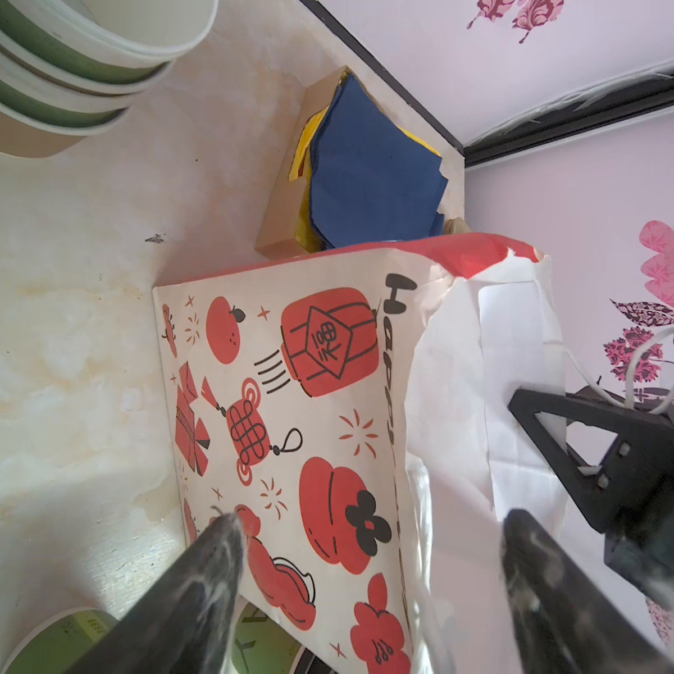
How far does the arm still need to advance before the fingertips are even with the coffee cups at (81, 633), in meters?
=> 0.062 m.
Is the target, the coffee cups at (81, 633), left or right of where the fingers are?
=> Left.
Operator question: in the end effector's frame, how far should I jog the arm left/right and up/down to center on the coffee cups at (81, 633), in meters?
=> 0.169 m left, 0.167 m down.
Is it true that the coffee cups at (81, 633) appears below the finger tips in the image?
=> Yes.
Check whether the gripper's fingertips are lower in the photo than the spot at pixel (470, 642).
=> No.
